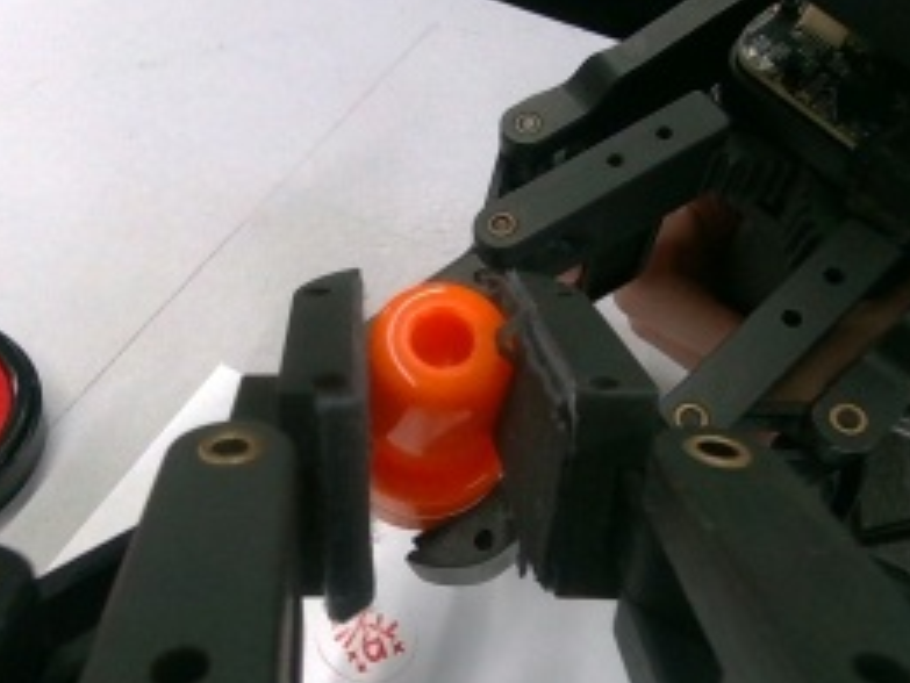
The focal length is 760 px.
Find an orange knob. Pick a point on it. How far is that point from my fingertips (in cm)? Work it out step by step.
Where the fingertips would meet: pixel (413, 378), depth ≈ 10.8 cm
Orange knob: pixel (437, 367), depth ≈ 10.1 cm
Ahead = object depth − fingertip depth = 10.1 − 10.8 = -0.7 cm
Right of the fingertips ≈ 0.3 cm
Down from the fingertips ≈ -0.1 cm
Straight-line distance = √(ahead² + right² + down²) = √((-0.7)² + 0.3² + (-0.1)²) = 0.8 cm
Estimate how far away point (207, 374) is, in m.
0.216
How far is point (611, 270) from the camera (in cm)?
16.4
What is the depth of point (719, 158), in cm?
13.7
